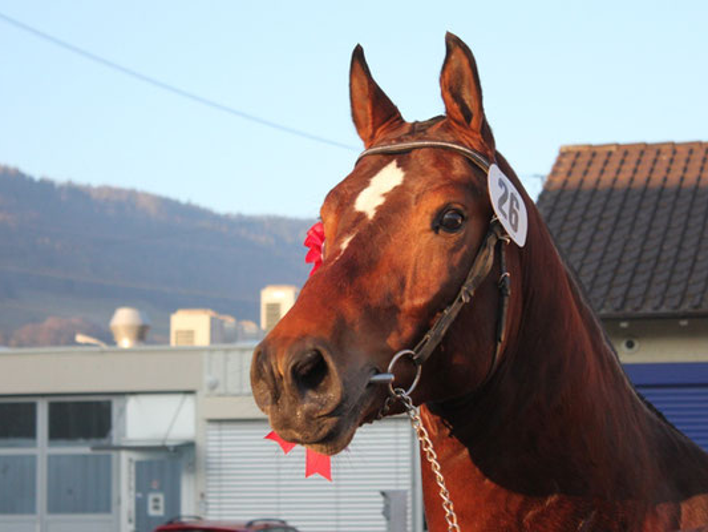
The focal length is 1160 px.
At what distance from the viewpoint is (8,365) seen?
1113 inches

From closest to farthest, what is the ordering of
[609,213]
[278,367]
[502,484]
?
[278,367]
[502,484]
[609,213]

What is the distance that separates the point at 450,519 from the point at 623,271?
13.3m

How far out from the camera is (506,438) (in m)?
2.78

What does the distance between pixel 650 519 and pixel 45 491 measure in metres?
26.0

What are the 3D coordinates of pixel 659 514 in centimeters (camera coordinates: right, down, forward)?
(73, 60, 281)

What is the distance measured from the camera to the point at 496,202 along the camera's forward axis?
8.97 feet

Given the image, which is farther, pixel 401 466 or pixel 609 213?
pixel 401 466

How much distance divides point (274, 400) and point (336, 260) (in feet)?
1.32

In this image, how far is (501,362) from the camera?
2.78 m

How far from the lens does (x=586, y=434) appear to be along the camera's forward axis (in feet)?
9.20

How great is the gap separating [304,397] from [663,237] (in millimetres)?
14723

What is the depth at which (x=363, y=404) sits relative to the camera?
2446mm

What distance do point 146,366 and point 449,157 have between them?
25.3 meters

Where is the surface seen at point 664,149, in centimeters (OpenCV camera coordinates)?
(516, -193, 1938)

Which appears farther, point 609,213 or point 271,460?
point 271,460

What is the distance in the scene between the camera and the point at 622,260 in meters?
16.0

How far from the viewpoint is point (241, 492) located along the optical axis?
26.6 meters

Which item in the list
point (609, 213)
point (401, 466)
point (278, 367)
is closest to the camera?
point (278, 367)

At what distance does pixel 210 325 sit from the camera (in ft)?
112

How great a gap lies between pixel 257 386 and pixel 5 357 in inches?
1080

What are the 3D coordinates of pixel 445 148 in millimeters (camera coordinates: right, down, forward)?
(221, -284, 2811)

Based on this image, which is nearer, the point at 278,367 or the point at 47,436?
the point at 278,367
